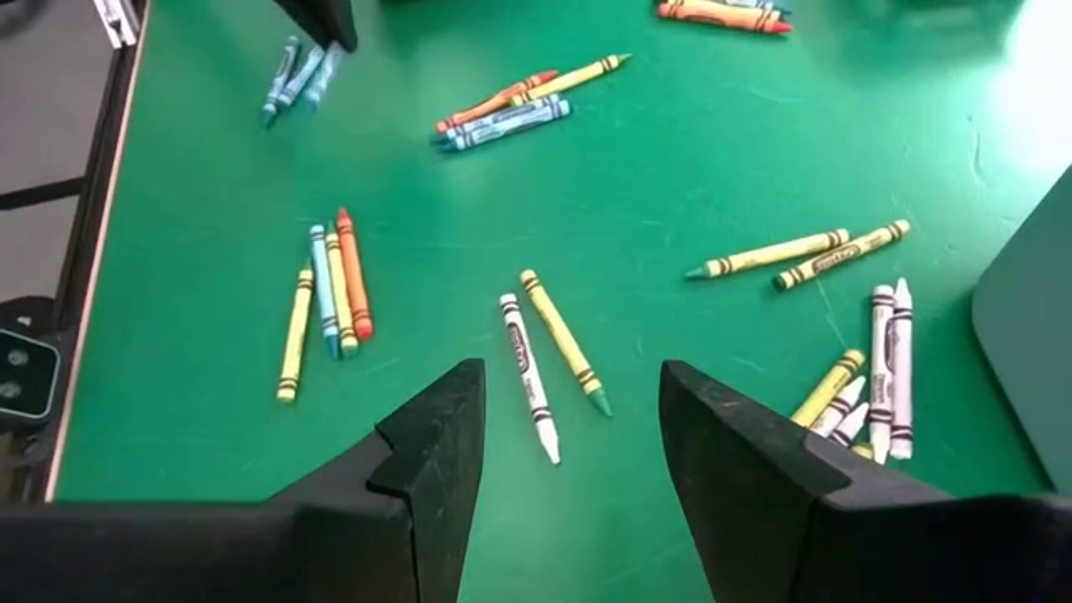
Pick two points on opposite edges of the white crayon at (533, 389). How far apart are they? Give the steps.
True span ≈ 9.1 cm
Edge pixels: (505, 295), (555, 462)
Apparent span = √((555 - 505)² + (462 - 295)²) = 174 px
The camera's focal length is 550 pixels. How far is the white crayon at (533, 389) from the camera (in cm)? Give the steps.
Depth = focal length × true span / apparent span = 550 × 9.1 / 174 = 28.8 cm
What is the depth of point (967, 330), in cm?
26.6
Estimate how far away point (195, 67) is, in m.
0.43
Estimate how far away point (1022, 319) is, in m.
0.23
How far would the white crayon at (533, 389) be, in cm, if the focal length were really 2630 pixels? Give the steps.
Depth = focal length × true span / apparent span = 2630 × 9.1 / 174 = 137.5 cm
